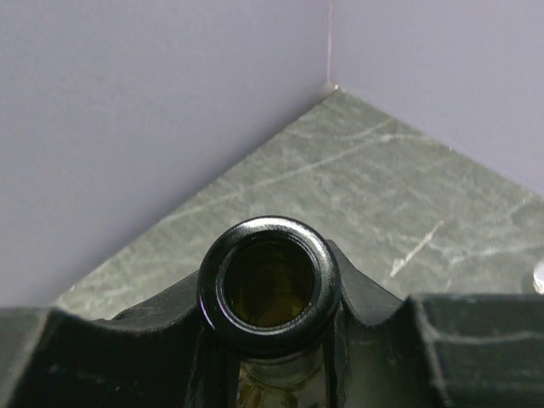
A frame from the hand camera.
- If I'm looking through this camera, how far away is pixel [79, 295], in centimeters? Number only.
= 47.2
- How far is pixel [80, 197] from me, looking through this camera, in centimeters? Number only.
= 44.8
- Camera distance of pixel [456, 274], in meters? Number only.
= 0.415
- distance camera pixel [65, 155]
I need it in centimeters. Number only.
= 40.9
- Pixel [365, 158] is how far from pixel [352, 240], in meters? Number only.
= 0.141
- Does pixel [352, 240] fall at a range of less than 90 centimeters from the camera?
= Yes.
